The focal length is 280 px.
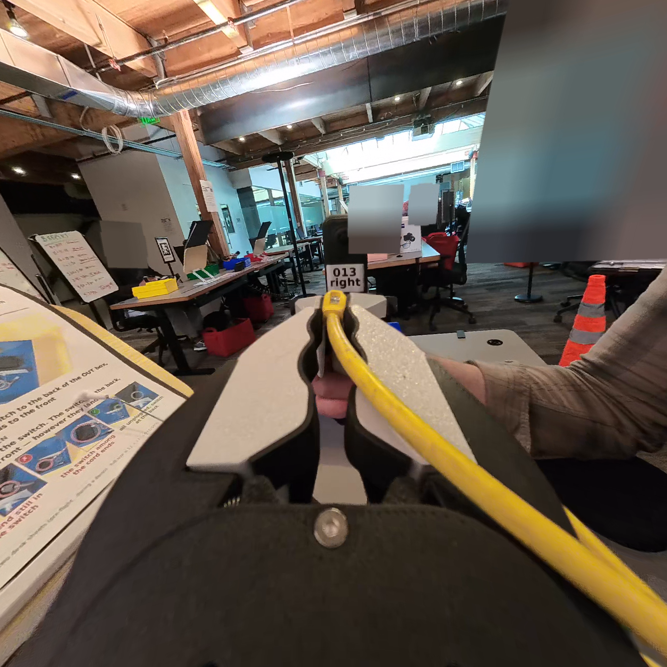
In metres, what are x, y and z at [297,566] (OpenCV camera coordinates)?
(-0.006, 0.037, 0.044)

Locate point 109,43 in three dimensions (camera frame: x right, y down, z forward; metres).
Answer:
(-2.325, -3.002, 2.901)

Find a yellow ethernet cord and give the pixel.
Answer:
(397, 408)

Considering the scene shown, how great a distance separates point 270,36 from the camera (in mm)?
3319

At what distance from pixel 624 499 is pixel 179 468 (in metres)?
0.452

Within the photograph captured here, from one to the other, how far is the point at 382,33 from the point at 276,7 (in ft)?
3.538

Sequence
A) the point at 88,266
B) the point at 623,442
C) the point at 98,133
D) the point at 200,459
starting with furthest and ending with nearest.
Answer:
the point at 98,133, the point at 88,266, the point at 623,442, the point at 200,459

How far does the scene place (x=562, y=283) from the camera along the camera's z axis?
318.6cm

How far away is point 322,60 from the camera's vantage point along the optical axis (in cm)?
305.0

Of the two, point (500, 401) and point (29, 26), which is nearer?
point (500, 401)

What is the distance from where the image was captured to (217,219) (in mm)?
4350

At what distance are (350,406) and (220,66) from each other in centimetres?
480.3

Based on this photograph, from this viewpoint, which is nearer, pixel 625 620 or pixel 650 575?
pixel 625 620

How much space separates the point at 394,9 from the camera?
299.0 cm

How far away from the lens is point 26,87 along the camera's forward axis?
2.595 m

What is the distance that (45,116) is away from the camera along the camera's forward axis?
4.015m

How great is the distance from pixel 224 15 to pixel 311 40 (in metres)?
0.874

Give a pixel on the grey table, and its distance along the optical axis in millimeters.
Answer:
[469,346], 699 millimeters

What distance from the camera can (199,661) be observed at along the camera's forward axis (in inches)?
1.43
